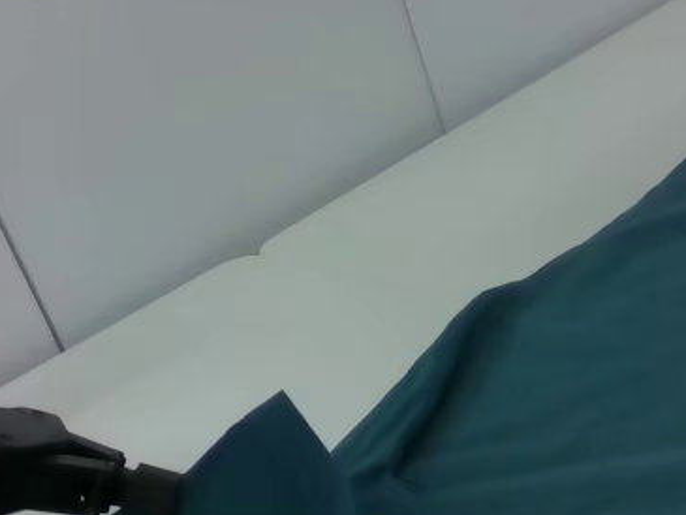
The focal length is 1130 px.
1. how far away is the pale panelled wall at column 166, row 42 from the camera in this shot
Give it in inches. Leave out the unit.
32.7
2. Checking: how far is the point at column 19, row 504 from my camera right now (inches)? Leave out the unit.
16.0
3. Compared with the point at column 557, row 499, is the point at column 76, row 294 farther from the camera?
yes
